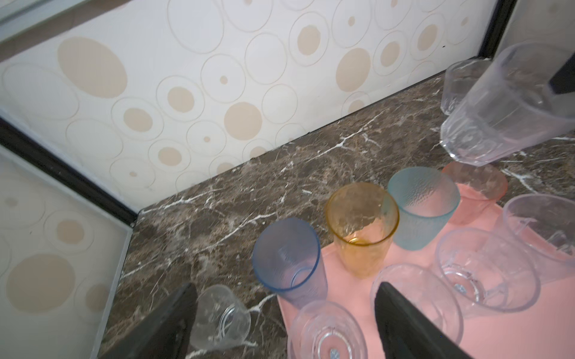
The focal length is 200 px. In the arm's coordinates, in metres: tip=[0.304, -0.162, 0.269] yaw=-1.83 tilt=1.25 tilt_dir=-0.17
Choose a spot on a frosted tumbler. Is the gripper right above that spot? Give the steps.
Frosted tumbler: at (426, 187)
Going straight down, the gripper lands at: (334, 357)
Error right in the image ≈ 0.167 m
Error up in the image ≈ 0.162 m
Image right, in the arm's axes = (cos(yaw), sin(yaw)) = (cos(-1.83), sin(-1.83)) = (-0.256, -0.967)
Image up, in the arm's axes = (-sin(yaw), cos(yaw)) = (0.967, -0.256)
Move = error right × image right + error up × image up = 0.167 × (-0.256, -0.967) + 0.162 × (0.967, -0.256) = (0.114, -0.203) m
New position = tip + move = (0.304, -0.162) + (0.114, -0.203) = (0.418, -0.365) m
Distance to move = √(0.114² + (-0.203)²) = 0.233 m
Lined up (within 0.02 m)? 0.233 ≥ 0.02, so no
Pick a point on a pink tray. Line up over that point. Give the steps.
Pink tray: at (518, 338)
Going straight down, the gripper lands at: (334, 357)
Error right in the image ≈ 0.216 m
Error up in the image ≈ 0.009 m
Image right, in the arm's axes = (cos(yaw), sin(yaw)) = (cos(-1.83), sin(-1.83)) = (-0.256, -0.967)
Image up, in the arm's axes = (-sin(yaw), cos(yaw)) = (0.967, -0.256)
Move = error right × image right + error up × image up = 0.216 × (-0.256, -0.967) + 0.009 × (0.967, -0.256) = (-0.047, -0.211) m
New position = tip + move = (0.304, -0.162) + (-0.047, -0.211) = (0.257, -0.373) m
Distance to move = √((-0.047)² + (-0.211)²) = 0.216 m
Lined up before the move (within 0.02 m)? 0.216 ≥ 0.02, so no
